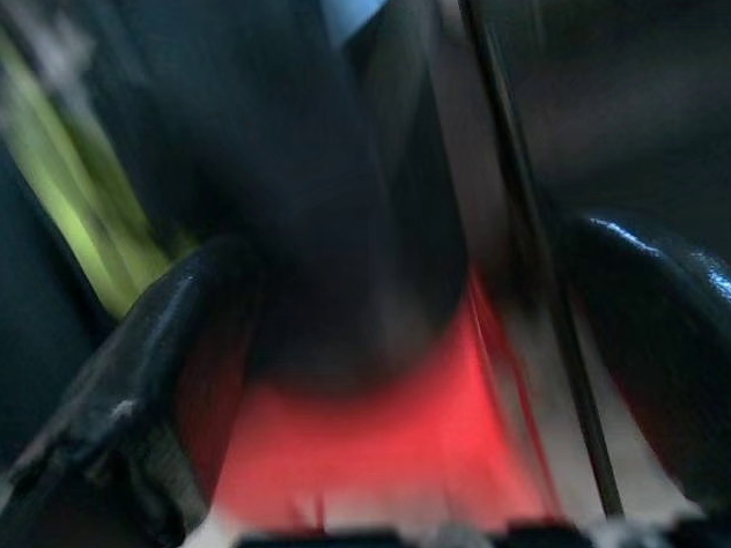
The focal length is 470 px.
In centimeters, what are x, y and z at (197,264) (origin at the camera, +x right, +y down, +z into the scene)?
(-2.7, -0.2, 7.5)

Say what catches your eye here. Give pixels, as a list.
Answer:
- red stool (377, 447)

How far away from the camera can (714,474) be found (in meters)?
0.063

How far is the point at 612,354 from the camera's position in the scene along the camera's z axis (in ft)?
0.264

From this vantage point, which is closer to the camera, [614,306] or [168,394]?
[168,394]

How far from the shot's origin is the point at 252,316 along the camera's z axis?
9.6 cm

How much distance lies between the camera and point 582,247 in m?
0.086

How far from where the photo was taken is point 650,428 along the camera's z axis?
0.233 ft

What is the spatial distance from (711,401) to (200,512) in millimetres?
75

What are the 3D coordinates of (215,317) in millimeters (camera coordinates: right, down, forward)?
(-24, 7, 74)

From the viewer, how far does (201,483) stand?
68mm

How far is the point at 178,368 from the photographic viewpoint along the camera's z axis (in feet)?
0.204

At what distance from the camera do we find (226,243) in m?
0.087
